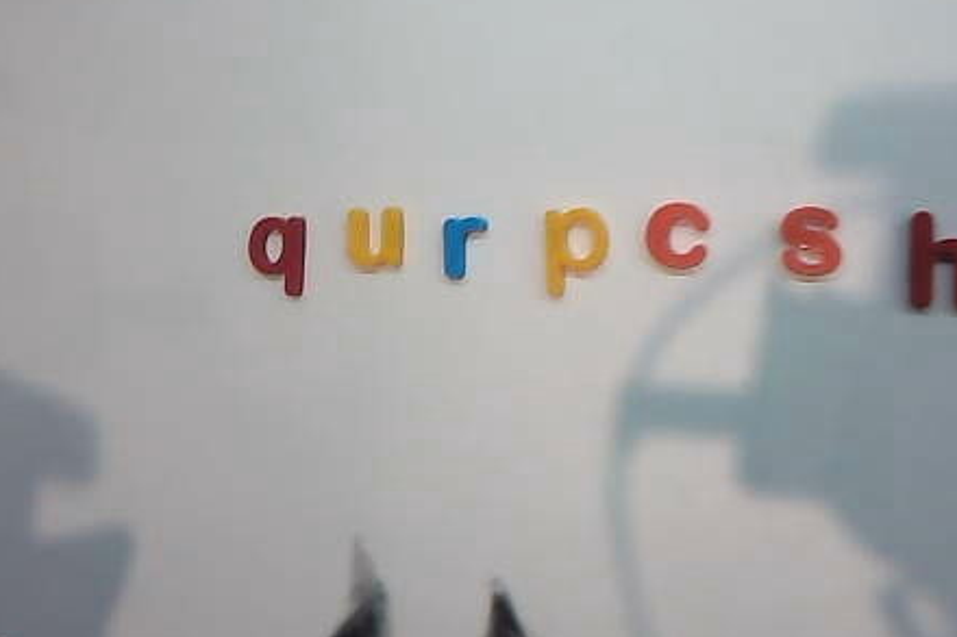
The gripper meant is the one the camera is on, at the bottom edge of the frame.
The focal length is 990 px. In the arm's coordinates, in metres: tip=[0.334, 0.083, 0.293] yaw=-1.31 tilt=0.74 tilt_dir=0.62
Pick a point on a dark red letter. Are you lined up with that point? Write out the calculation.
Dark red letter: at (925, 251)
Where the gripper would land if lowered straight down: (736, 437)
Error right in the picture: about 0.062 m
Error up in the picture: about 0.063 m
Picture right, in the arm's axes = (cos(yaw), sin(yaw)) = (cos(-1.31), sin(-1.31)) = (0.258, -0.966)
Picture up, in the arm's axes = (-sin(yaw), cos(yaw)) = (0.966, 0.258)
Move = error right * picture right + error up * picture up = 0.062 * (0.258, -0.966) + 0.063 * (0.966, 0.258) = (0.077, -0.044) m
Target = tip + move = (0.334, 0.083) + (0.077, -0.044) = (0.411, 0.039) m
Length of the move = sqrt(0.077^2 + (-0.044)^2) = 0.089 m
Lined up (within 0.02 m)? 0.089 >= 0.02, so no
